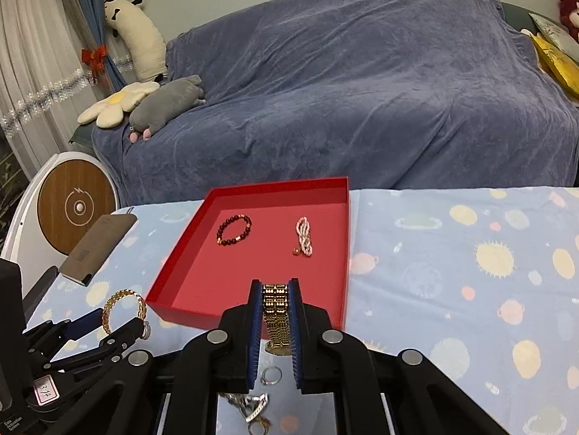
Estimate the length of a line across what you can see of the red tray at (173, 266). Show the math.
True size ≈ 24.8 cm
Opposite edges: (170, 253), (348, 252)
Apparent size = √((348 - 170)² + (253 - 252)²) = 178 px
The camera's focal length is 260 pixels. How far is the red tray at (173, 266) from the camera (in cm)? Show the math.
Depth = focal length · true size / apparent size = 260 · 24.8 / 178 = 36.2 cm
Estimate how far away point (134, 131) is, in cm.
111.0
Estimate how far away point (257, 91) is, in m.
1.115
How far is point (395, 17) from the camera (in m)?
0.838
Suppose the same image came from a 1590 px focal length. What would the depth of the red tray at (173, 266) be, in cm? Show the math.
Depth = focal length · true size / apparent size = 1590 · 24.8 / 178 = 221.5 cm
